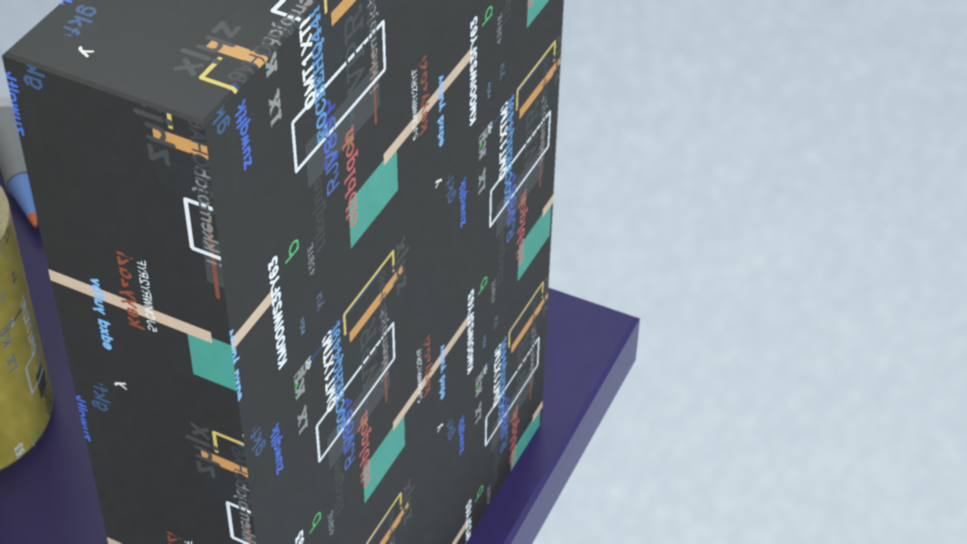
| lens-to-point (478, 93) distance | 533 mm |
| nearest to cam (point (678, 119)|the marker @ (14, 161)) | The marker @ (14, 161) |
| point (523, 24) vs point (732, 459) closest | Point (523, 24) |
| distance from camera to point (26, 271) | 779 mm |
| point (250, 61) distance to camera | 401 mm |
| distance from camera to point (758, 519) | 1778 mm |
